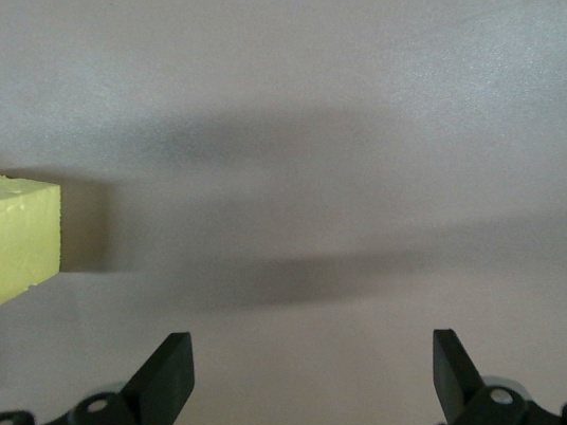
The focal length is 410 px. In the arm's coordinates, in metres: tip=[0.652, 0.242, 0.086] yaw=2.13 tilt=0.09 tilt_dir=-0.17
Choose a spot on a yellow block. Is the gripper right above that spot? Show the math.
Yellow block: pixel (29, 203)
Going straight down, the gripper lands at: (330, 257)
Error right in the image ~ -0.167 m
Error up in the image ~ 0.040 m
Image right, in the arm's axes = (cos(yaw), sin(yaw)) = (cos(2.13), sin(2.13)) = (-0.531, 0.848)
Image up, in the arm's axes = (-sin(yaw), cos(yaw)) = (-0.848, -0.531)
Move = error right * image right + error up * image up = -0.167 * (-0.531, 0.848) + 0.040 * (-0.848, -0.531) = (0.055, -0.163) m
New position = tip + move = (0.652, 0.242) + (0.055, -0.163) = (0.707, 0.079) m
Length of the move = sqrt(0.055**2 + (-0.163)**2) = 0.172 m
Lined up (within 0.02 m)? 0.172 >= 0.02, so no
